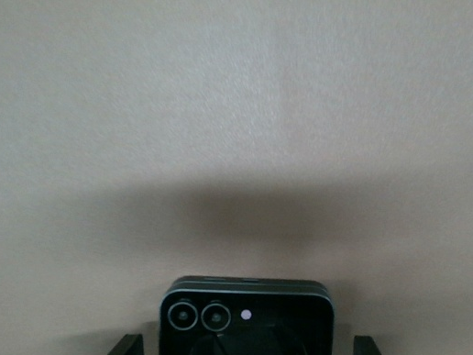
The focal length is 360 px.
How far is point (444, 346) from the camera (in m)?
0.161
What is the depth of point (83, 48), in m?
0.134
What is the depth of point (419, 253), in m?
0.154
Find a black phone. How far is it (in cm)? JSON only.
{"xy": [245, 343], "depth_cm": 14.0}
